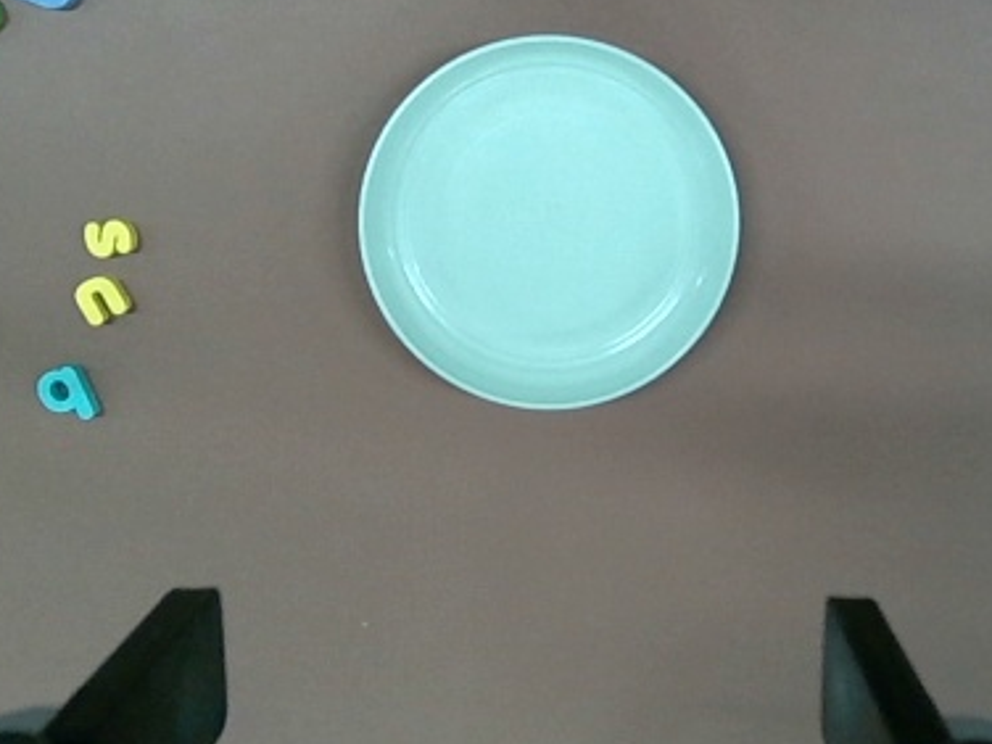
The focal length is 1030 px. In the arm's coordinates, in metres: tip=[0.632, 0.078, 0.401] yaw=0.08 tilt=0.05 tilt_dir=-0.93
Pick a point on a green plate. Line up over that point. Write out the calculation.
Green plate: at (552, 222)
Going straight down, the gripper lands at: (555, 244)
Gap right in the picture ≈ -0.001 m
Gap up in the picture ≈ 0.012 m
Picture right, in the arm's axes = (cos(yaw), sin(yaw)) = (cos(0.08), sin(0.08)) = (0.997, 0.080)
Picture up, in the arm's axes = (-sin(yaw), cos(yaw)) = (-0.080, 0.997)
Move = gap right · picture right + gap up · picture up = -0.001 · (0.997, 0.080) + 0.012 · (-0.080, 0.997) = (-0.002, 0.012) m
Goal = tip + move = (0.632, 0.078) + (-0.002, 0.012) = (0.630, 0.090) m
Length of the move = √((-0.002)² + 0.012²) = 0.012 m
Lined up before the move (within 0.02 m)? 0.012 < 0.02, so yes
